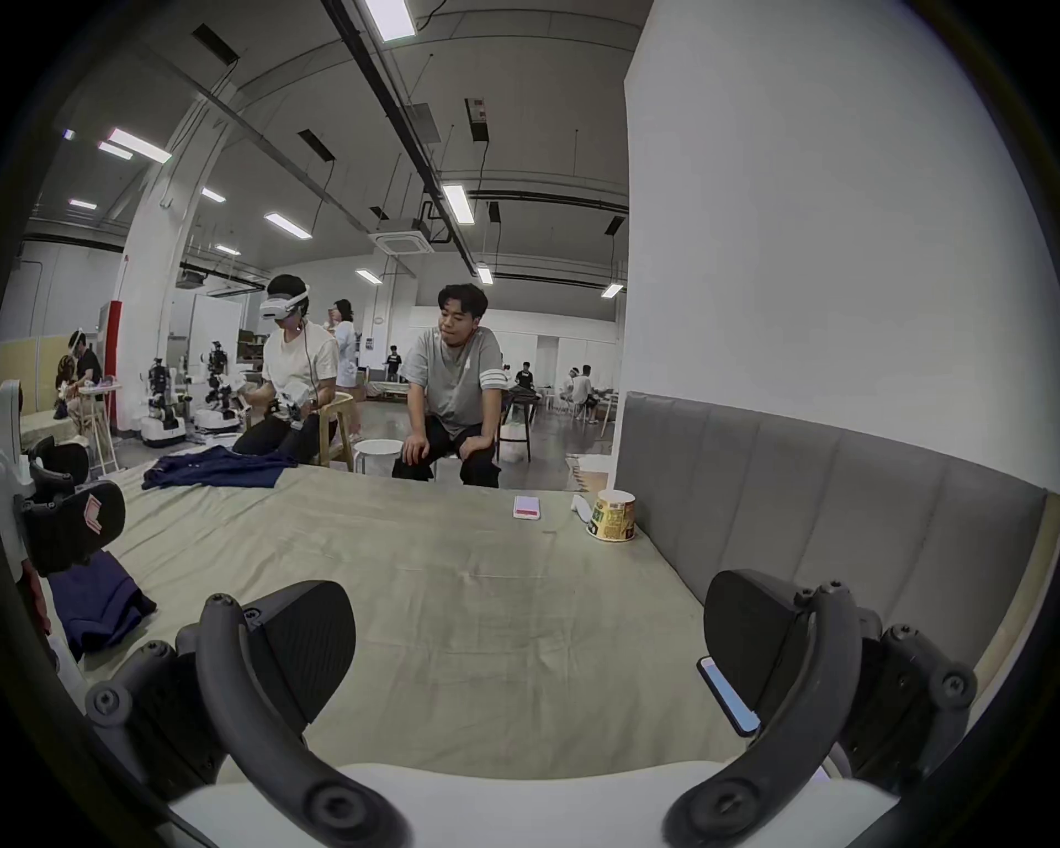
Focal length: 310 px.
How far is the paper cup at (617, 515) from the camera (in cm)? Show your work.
Real span ≈ 10.9 cm
Endpoints: (592, 515), (634, 515)
Span in the image = 634 − 592 = 42 px
Depth = focal length × real span ÷ span in the image = 310 × 10.9 ÷ 42 = 80.5 cm
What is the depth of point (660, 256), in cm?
103.6
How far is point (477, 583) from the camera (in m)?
0.544
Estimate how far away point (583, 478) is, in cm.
278.9
